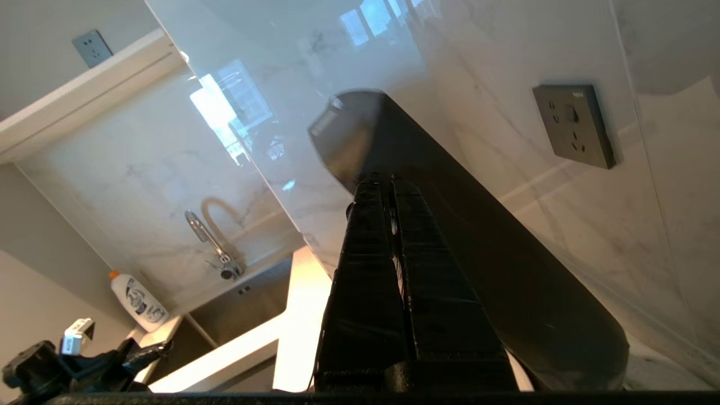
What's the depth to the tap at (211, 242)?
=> About 1.293 m from the camera.
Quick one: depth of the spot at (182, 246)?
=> It's roughly 1.290 m from the lens.
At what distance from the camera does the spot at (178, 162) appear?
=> It's roughly 1.195 m from the lens.
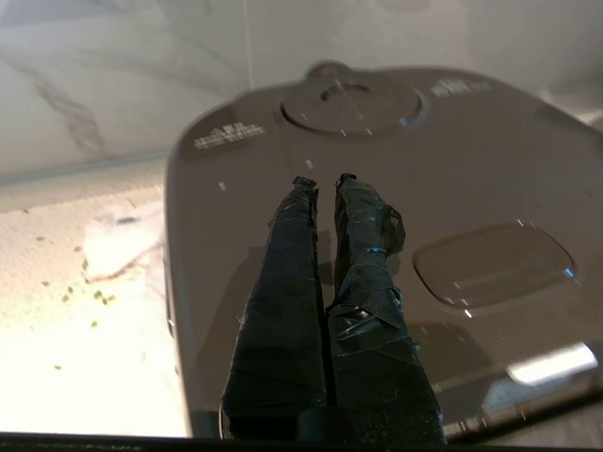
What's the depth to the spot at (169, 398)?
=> About 0.368 m from the camera.
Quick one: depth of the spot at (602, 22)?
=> It's roughly 0.575 m from the lens.
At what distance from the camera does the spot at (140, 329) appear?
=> It's roughly 0.421 m from the lens.
